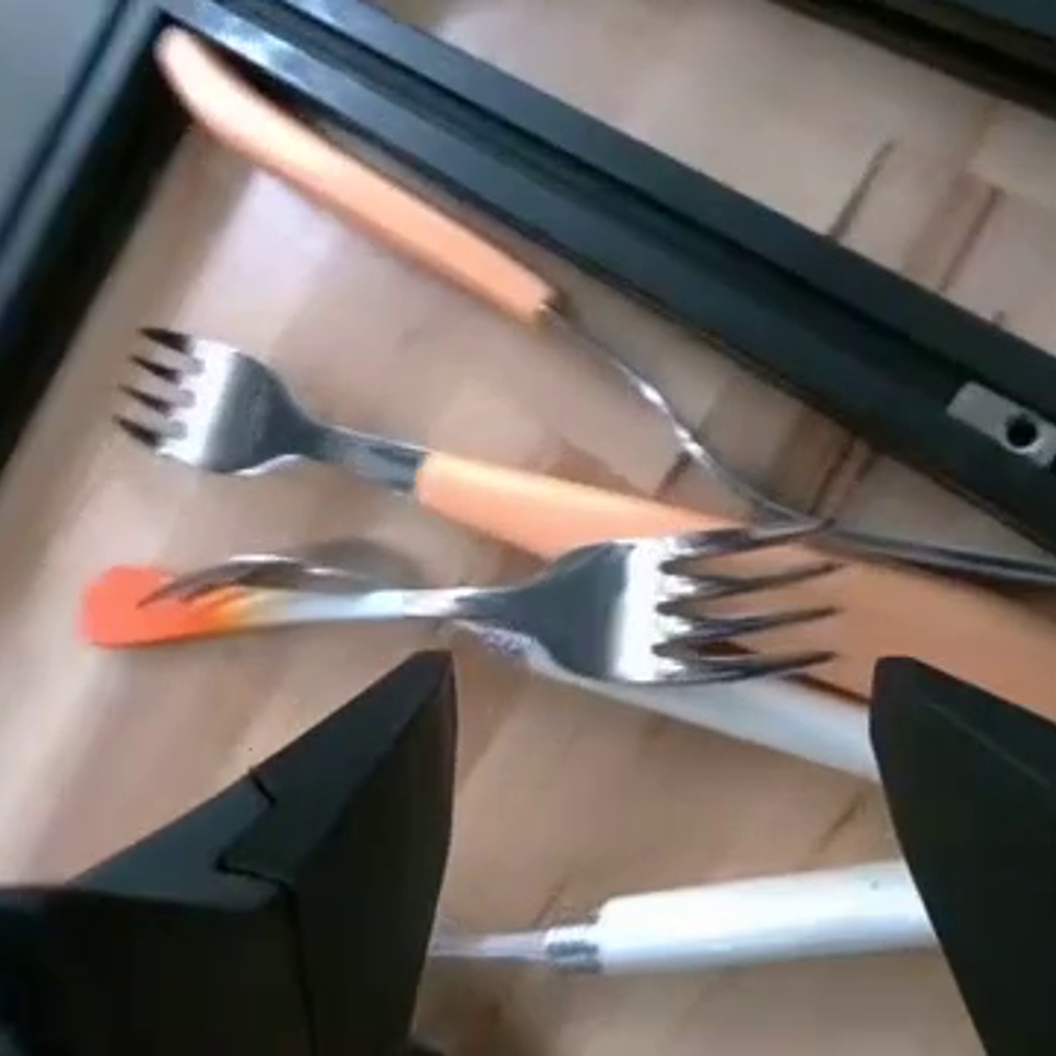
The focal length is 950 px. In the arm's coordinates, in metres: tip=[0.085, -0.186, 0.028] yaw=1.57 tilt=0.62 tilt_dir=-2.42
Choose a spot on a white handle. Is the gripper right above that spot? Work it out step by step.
White handle: pixel (758, 916)
Where the gripper would land: (770, 672)
Offset right in the image: about -0.003 m
Offset up in the image: about -0.036 m
Image right, in the arm's axes = (cos(yaw), sin(yaw)) = (cos(1.57), sin(1.57)) = (0.001, 1.000)
Image up, in the arm's axes = (-sin(yaw), cos(yaw)) = (-1.000, 0.001)
Move = offset right * image right + offset up * image up = -0.003 * (0.001, 1.000) + (-0.036) * (-1.000, 0.001) = (0.036, -0.003) m
Goal = tip + move = (0.085, -0.186) + (0.036, -0.003) = (0.121, -0.189) m
Distance to move = sqrt(0.036^2 + (-0.003)^2) = 0.036 m
Lined up (within 0.02 m)? 0.036 >= 0.02, so no
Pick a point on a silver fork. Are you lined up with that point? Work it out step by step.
Silver fork: pixel (640, 617)
Where the gripper would land: (770, 672)
Offset right in the image: about -0.019 m
Offset up in the image: about 0.008 m
Image right, in the arm's axes = (cos(yaw), sin(yaw)) = (cos(1.57), sin(1.57)) = (0.001, 1.000)
Image up, in the arm's axes = (-sin(yaw), cos(yaw)) = (-1.000, 0.001)
Move = offset right * image right + offset up * image up = -0.019 * (0.001, 1.000) + 0.008 * (-1.000, 0.001) = (-0.008, -0.019) m
Goal = tip + move = (0.085, -0.186) + (-0.008, -0.019) = (0.077, -0.205) m
Distance to move = sqrt((-0.008)^2 + (-0.019)^2) = 0.021 m
Lined up (within 0.02 m)? 0.021 >= 0.02, so no
